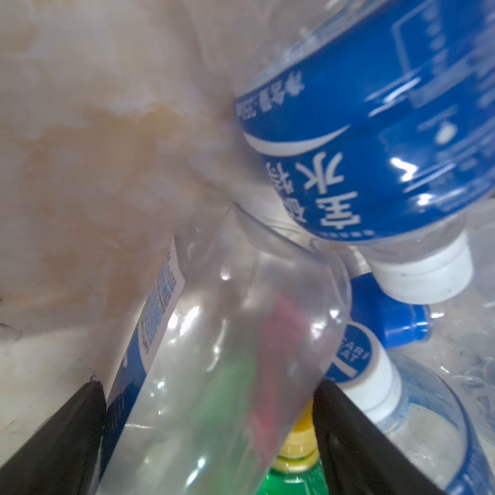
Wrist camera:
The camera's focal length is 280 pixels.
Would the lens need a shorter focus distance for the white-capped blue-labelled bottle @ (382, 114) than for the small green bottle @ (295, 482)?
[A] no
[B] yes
B
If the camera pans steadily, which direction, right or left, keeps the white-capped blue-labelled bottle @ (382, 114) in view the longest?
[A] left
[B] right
B
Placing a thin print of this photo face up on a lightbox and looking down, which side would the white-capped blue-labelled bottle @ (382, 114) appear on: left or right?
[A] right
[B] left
A
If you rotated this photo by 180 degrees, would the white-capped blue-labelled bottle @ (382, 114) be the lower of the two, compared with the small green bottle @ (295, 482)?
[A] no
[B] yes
B
